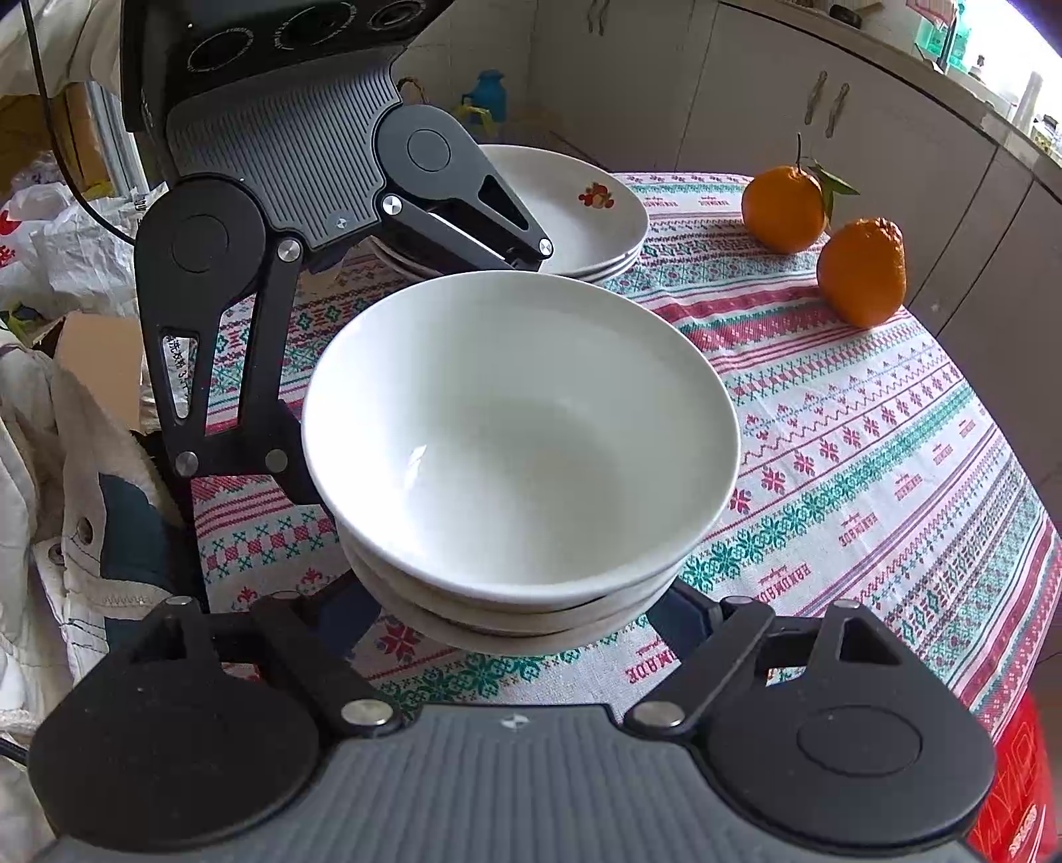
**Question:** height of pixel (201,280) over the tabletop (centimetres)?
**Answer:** Roughly 11.8 centimetres

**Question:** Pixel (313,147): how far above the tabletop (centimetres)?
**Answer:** Roughly 13.6 centimetres

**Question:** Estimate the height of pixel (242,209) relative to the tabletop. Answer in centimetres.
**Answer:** Roughly 12.8 centimetres

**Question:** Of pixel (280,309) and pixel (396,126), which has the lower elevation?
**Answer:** Pixel (280,309)

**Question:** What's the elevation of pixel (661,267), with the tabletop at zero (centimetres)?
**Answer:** Roughly 0.0 centimetres

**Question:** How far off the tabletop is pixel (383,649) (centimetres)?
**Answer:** Roughly 0.0 centimetres

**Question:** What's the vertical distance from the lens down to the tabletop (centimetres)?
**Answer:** Roughly 19.4 centimetres

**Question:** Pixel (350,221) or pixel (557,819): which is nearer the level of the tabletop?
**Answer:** Pixel (350,221)

